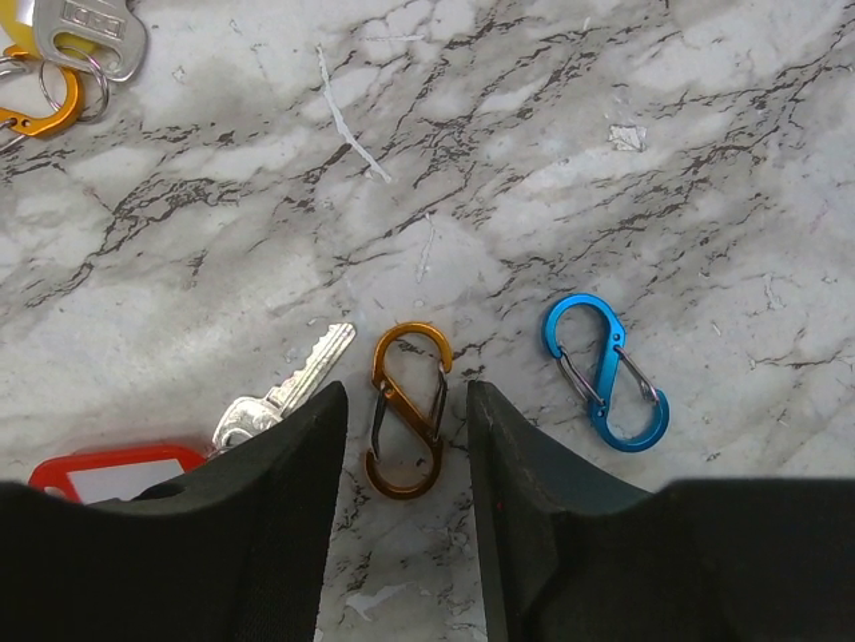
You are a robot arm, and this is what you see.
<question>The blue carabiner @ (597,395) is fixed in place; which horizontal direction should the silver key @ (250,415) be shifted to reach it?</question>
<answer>right</answer>
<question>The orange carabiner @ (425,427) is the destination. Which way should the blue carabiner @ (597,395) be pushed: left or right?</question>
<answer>left</answer>
